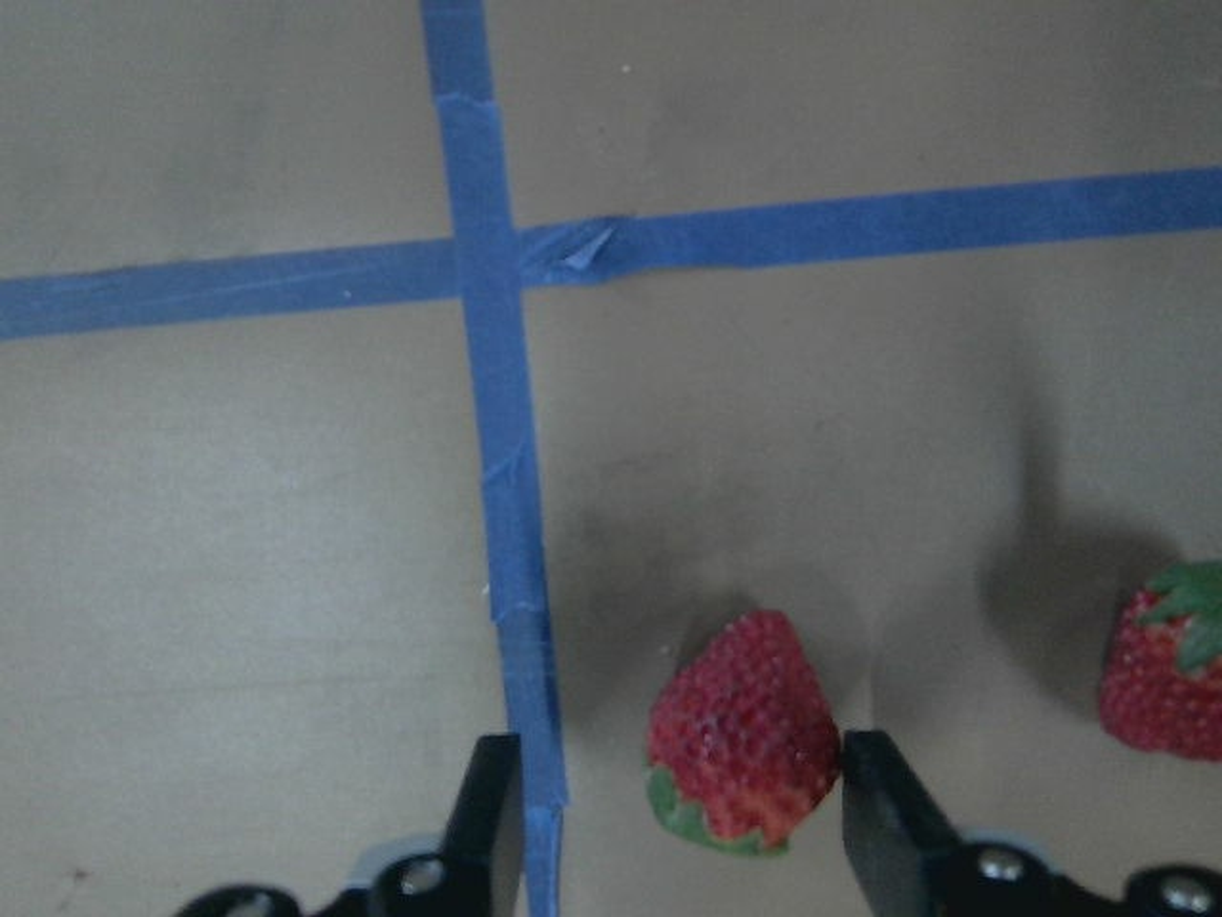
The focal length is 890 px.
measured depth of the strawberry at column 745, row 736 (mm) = 141
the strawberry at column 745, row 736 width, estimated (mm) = 31
